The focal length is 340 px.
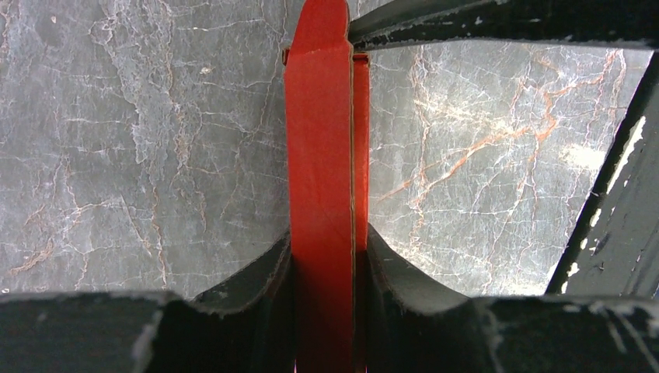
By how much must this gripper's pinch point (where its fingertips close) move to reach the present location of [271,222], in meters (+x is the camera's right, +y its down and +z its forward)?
(-0.033, 0.001, 0.036)

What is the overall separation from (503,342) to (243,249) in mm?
171

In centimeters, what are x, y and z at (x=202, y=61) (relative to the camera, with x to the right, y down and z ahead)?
(-6.7, -6.3, 16.9)

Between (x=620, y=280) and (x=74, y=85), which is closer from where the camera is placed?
(x=74, y=85)

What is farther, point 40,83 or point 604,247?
point 604,247

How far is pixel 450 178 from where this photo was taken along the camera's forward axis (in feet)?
0.61

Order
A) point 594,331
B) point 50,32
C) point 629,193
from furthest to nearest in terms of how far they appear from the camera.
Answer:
point 629,193, point 50,32, point 594,331

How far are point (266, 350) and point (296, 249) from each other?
0.126 feet

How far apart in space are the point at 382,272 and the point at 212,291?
1.70 inches

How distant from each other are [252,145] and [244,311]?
13.2 cm

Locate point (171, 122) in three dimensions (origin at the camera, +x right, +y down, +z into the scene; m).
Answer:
(-0.084, -0.034, 0.173)

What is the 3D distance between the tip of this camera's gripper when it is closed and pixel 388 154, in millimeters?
58

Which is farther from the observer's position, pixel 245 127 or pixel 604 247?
pixel 604 247

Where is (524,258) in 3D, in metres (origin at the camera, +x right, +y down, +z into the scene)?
(0.113, 0.042, 0.199)

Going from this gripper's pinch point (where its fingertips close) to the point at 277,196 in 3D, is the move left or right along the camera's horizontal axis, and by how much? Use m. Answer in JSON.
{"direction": "left", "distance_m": 0.029}

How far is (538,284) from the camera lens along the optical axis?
0.20 metres

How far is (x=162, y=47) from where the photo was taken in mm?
166

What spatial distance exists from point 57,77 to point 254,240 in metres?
0.13

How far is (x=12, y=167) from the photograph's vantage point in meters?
0.17

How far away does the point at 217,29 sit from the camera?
0.17 meters

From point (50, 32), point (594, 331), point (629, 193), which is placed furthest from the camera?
point (629, 193)

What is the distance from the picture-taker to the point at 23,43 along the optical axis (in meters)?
0.16

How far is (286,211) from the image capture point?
0.18m

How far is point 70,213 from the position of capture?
17.8 centimetres

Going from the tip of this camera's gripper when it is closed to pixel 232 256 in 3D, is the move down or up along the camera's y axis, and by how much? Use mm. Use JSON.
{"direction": "down", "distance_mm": 20}

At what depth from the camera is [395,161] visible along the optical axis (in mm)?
184

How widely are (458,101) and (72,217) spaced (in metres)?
0.22
